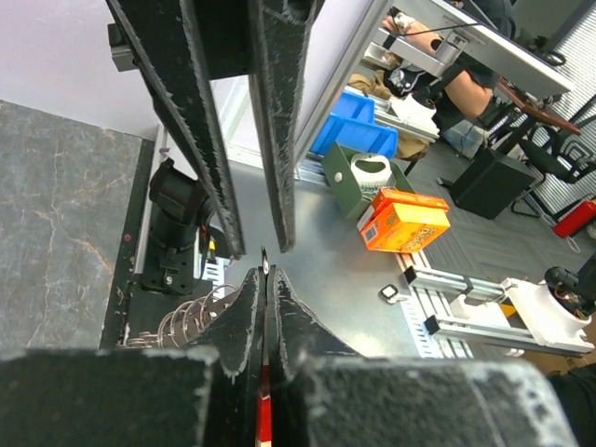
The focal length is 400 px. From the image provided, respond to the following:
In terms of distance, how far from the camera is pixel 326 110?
81.8 cm

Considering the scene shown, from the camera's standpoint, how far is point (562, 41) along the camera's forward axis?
408.6cm

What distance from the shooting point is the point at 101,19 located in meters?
0.635

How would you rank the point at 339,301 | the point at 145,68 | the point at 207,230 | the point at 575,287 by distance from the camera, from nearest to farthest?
the point at 145,68 < the point at 207,230 < the point at 339,301 < the point at 575,287

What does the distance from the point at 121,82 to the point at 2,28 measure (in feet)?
0.634

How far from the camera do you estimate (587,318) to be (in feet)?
2.679

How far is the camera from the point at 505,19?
1.404 m

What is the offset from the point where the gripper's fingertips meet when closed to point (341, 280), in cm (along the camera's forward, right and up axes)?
(56.8, 8.6, -8.2)

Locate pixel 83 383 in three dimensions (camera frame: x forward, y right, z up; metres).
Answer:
(0.030, -0.017, -0.013)

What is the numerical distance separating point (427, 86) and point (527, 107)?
1.847 metres

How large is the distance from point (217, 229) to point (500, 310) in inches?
24.49

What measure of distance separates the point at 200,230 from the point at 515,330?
63.2cm

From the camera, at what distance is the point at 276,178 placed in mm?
132

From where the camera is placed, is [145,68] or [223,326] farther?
[145,68]

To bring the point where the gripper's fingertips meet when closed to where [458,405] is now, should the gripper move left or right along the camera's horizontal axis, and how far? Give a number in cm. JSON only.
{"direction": "right", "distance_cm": 2.4}

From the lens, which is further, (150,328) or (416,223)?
(416,223)

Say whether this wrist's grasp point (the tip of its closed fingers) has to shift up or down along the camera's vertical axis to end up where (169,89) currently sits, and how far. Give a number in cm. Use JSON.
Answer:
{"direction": "up", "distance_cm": 5.7}

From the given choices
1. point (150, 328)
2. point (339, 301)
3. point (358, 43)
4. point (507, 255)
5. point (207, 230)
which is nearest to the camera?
point (150, 328)

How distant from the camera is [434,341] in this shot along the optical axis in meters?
0.711

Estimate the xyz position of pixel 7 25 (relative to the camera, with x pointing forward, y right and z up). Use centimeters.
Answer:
(61.5, -46.9, 32.1)

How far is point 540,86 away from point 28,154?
0.943m

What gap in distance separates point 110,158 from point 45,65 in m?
0.200

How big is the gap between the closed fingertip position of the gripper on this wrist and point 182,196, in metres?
0.376

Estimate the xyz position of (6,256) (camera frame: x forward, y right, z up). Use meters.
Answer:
(0.468, -0.359, -0.041)

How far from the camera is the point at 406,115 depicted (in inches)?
54.11

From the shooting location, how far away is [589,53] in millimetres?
3864
